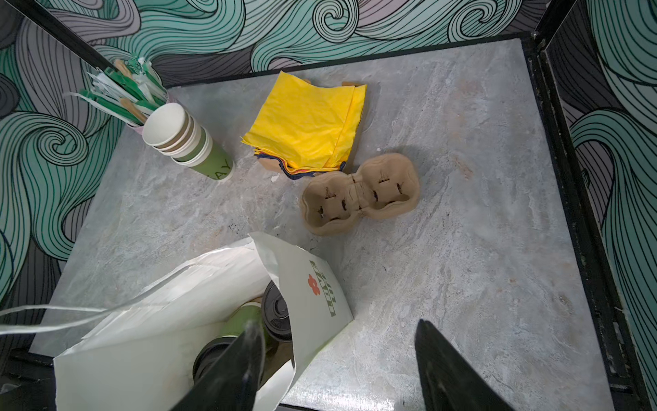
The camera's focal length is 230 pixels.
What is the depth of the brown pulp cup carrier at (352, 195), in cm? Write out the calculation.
Actual span ≈ 21.5 cm
Edges: (301, 211), (418, 177)
Span in the image = √((418 - 301)² + (211 - 177)²) = 122 px
Distance = focal length × actual span / span in the image = 230 × 21.5 / 122 = 40.5 cm
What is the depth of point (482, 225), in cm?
42.3
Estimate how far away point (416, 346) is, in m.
0.097
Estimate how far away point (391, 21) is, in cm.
56.0
